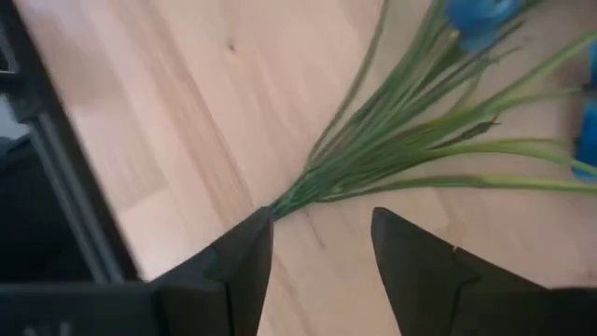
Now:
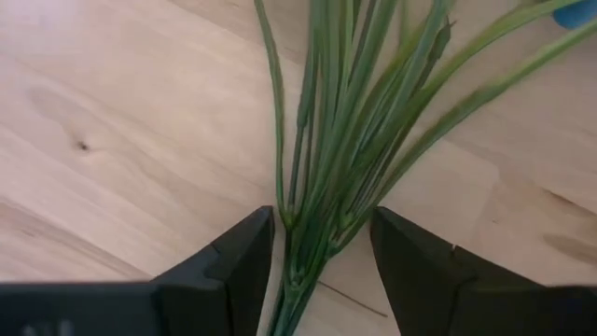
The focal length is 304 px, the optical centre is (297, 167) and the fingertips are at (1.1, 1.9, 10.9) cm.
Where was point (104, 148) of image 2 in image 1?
[241, 56]
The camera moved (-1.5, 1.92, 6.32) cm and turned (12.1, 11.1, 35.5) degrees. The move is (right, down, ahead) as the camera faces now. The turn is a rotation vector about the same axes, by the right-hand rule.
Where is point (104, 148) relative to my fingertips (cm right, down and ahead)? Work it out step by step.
Match in image 1: (241, 56)
Lens distortion: small
With the camera's turn undone = (241, 56) rotated by (-12.1, -11.1, -35.5) degrees = (146, 187)
Disparity in x = 146 - 104 = 42 px
Pixels from centre = 146 - 297 = -151 px
Depth = (focal length * move right - pixels from centre * move ahead) / disparity = (304 * (-1.5) - (-151) * 6.32) / 42 = (-456 - (-954.32)) / 42 = 498.32 / 42 = 11.9 cm
Right of the camera = (x - centre x) * depth / focal length = (104 - 297) * 11.9 / 304 = -7.6 cm
Down from the camera = (y - centre y) * depth / focal length = (148 - 167) * 11.9 / 304 = -0.7 cm
Offset = (right, down, depth) - fingertips = (-7.6, -0.7, 11.9) - (1.1, 1.9, 10.9) = (-8.7, -2.6, 1.0) cm
Would the fingertips close on that exact spot? no
